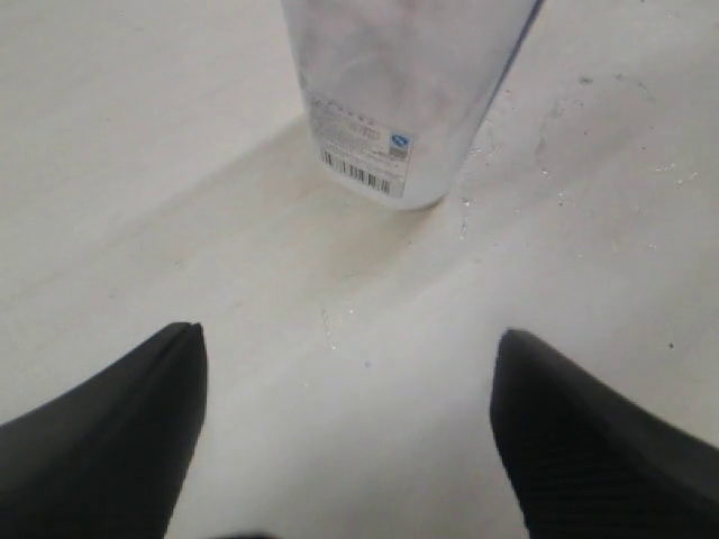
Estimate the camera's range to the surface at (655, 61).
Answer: Around 25.7 cm.
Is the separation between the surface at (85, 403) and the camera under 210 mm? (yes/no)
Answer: yes
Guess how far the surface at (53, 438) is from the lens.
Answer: About 7.3 cm.
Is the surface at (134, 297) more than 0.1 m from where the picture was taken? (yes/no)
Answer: yes
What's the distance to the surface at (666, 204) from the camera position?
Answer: The surface at (666, 204) sits about 23.2 cm away.
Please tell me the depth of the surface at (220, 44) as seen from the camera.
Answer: Looks like 26.6 cm.
